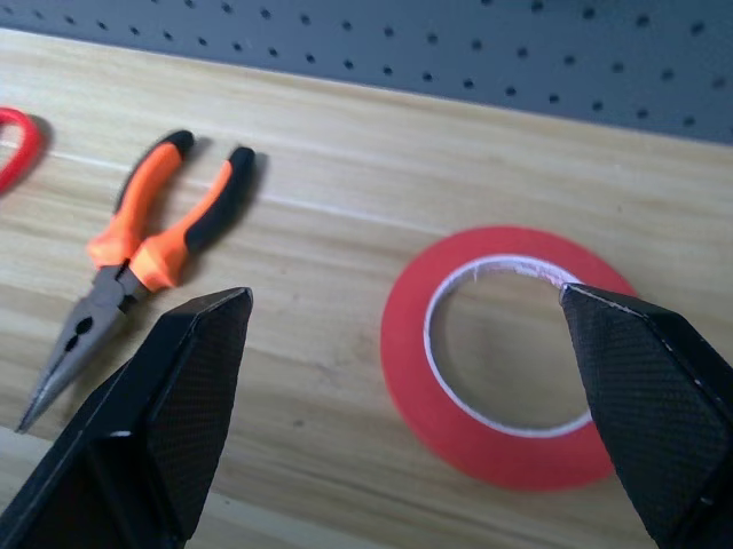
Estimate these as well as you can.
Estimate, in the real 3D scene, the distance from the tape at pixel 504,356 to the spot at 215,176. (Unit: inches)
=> 6.8 in
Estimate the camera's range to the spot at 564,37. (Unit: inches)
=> 8.9 in
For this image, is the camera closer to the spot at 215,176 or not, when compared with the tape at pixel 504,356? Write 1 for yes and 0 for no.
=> 0
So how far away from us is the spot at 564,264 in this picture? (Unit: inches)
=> 7.8 in
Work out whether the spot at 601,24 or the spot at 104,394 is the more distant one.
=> the spot at 601,24
